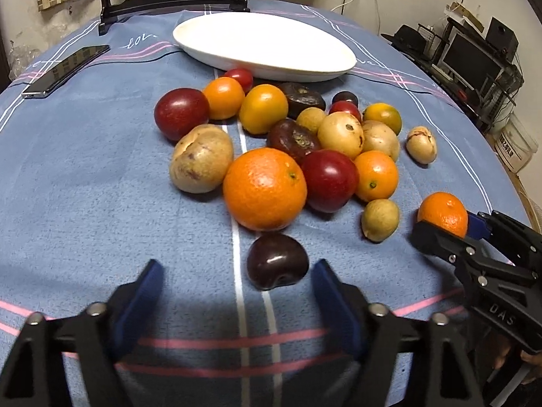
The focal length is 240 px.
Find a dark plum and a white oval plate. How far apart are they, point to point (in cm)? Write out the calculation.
Dark plum: pixel (277, 261), depth ≈ 10.5 cm
White oval plate: pixel (314, 71), depth ≈ 20.3 cm
Gap across the image ≈ 16.7 cm
Depth gap = 20.3 - 10.5 = 9.8 cm
Distance = √(gap across the image² + depth gap²) = √(16.7² + 9.8²) = 19.4 cm
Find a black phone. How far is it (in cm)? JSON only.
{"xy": [64, 71], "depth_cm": 24.0}
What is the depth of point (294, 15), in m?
0.455
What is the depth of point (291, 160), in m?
0.124
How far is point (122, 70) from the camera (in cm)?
24.2
